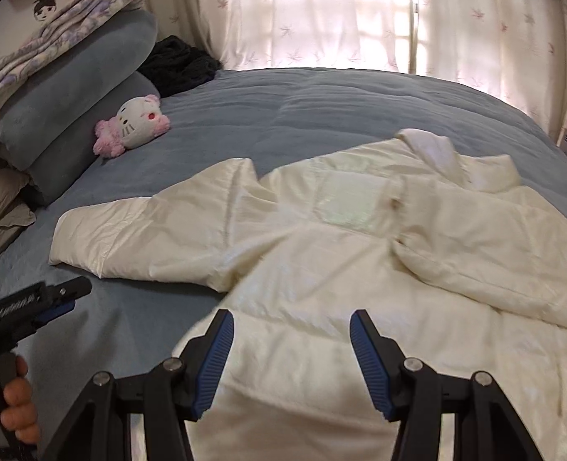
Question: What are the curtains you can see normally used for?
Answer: Covering a window

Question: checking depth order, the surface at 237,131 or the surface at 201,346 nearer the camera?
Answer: The surface at 201,346.

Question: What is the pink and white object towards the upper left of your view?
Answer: A plush toy

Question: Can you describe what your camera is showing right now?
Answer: A cream jacket is laid out on a bed with grey-blue bedding, with a pink and white plush toy and light curtains behind it and gripper fingers in the foreground.

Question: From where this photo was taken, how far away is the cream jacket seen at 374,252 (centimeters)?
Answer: About 23.8cm.

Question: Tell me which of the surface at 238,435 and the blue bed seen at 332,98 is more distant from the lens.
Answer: The blue bed seen at 332,98.

